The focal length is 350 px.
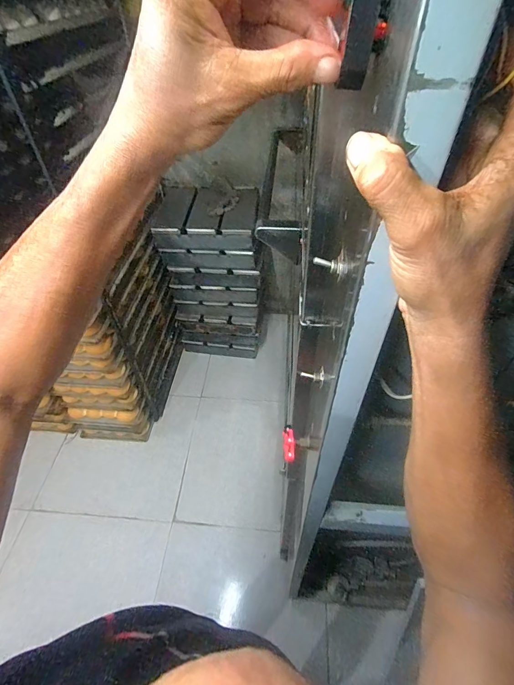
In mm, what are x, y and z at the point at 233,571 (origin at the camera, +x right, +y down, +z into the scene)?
(-83, 799, 1227)

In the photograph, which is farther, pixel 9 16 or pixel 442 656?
pixel 9 16

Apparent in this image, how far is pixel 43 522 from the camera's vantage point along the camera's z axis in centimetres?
133.8

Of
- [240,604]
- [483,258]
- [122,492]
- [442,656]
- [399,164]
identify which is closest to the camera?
[399,164]

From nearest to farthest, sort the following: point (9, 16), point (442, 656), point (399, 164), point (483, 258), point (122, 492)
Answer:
point (399, 164)
point (483, 258)
point (442, 656)
point (9, 16)
point (122, 492)

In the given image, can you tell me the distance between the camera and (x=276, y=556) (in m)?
1.24

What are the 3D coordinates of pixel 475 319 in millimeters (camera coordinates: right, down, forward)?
(119, -12, 191)

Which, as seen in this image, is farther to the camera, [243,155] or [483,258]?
[243,155]

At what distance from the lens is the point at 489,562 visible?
23.4 cm

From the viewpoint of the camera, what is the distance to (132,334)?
4.469ft

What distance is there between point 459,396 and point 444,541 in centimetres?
11.7

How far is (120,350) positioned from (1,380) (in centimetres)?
105.9

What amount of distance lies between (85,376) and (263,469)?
78.5 cm

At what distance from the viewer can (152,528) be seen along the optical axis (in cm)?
134.6

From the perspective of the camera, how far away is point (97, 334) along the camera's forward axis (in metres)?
1.17

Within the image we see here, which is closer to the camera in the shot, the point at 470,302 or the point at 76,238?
the point at 470,302

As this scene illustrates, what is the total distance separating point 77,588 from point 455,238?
1.58m

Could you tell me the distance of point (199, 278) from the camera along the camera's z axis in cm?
155.9

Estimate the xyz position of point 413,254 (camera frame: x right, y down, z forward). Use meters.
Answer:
(0.077, -0.043, 0.172)

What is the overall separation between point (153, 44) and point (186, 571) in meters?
1.44

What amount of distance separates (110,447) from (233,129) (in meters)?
1.43

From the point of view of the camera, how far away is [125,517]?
54.16 inches

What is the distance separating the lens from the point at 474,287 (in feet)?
0.59
